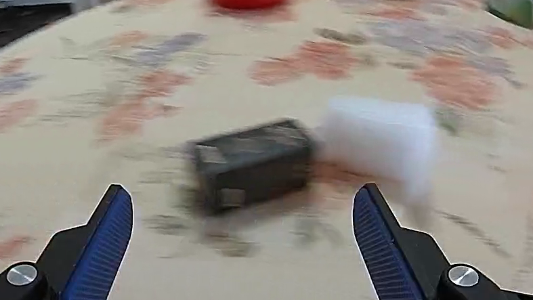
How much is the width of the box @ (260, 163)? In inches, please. 2.1 inches.
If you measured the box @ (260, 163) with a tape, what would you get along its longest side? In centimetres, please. 8.3 centimetres.
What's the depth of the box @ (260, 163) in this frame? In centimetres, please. 27.3 centimetres.
